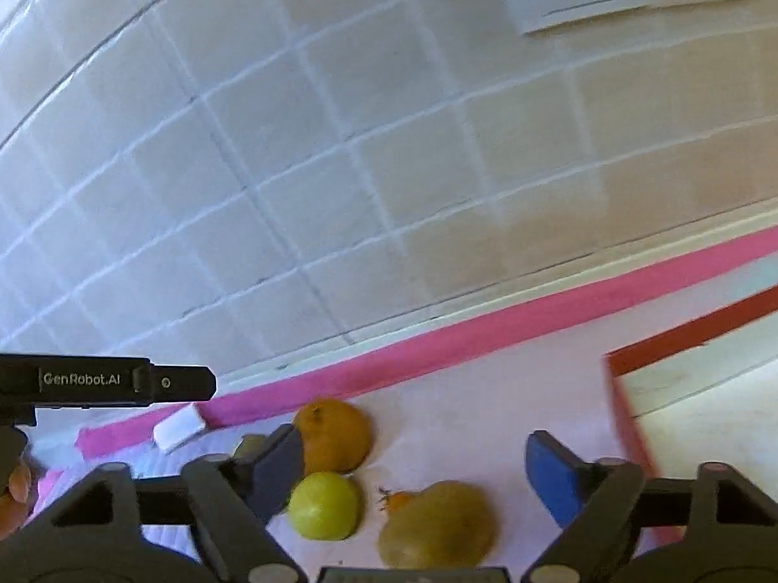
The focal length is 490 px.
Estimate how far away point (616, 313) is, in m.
0.34
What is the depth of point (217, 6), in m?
0.24
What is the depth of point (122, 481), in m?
0.07
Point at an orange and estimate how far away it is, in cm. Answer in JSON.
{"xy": [334, 429], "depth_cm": 32.0}
